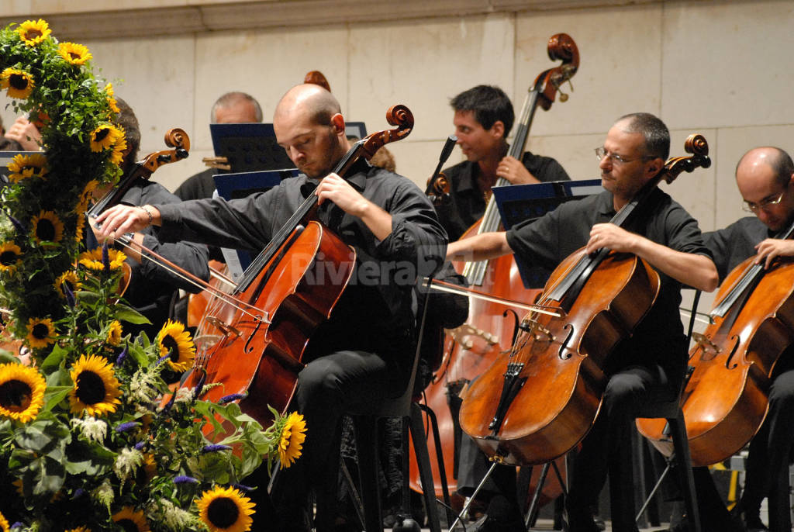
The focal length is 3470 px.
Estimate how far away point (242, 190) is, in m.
10.145
